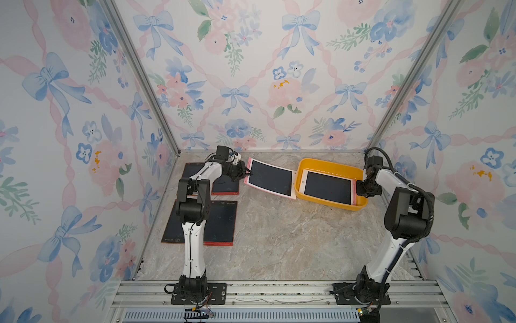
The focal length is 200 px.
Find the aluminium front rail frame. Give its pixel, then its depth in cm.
(246, 302), 74.2 cm
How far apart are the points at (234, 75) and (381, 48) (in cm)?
63.1
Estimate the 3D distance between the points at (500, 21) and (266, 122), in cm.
86.5
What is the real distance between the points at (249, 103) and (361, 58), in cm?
53.7
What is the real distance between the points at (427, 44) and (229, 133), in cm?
96.9
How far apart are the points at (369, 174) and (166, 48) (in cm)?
95.5
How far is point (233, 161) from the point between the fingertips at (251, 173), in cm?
13.1
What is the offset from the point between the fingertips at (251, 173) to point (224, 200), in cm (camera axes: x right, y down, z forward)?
-13.8, 13.6, -2.0
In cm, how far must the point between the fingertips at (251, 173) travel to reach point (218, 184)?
19.5
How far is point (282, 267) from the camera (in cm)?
82.0
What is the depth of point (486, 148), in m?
0.606
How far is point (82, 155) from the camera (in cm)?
59.1
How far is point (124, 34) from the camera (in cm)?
75.8
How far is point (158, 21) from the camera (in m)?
0.756
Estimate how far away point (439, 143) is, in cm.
77.2
